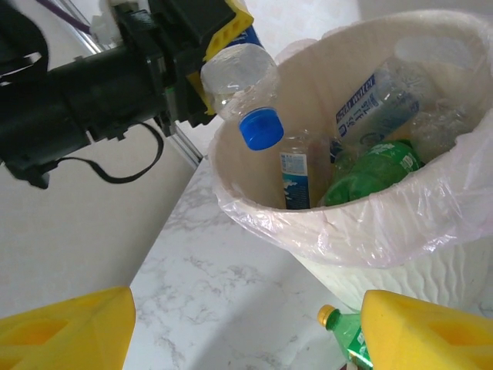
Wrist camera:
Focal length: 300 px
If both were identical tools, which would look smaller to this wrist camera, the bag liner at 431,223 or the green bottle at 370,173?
the green bottle
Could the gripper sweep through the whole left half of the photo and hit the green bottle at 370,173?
no
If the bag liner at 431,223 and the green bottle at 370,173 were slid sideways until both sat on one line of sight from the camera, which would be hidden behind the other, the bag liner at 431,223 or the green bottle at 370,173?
the green bottle
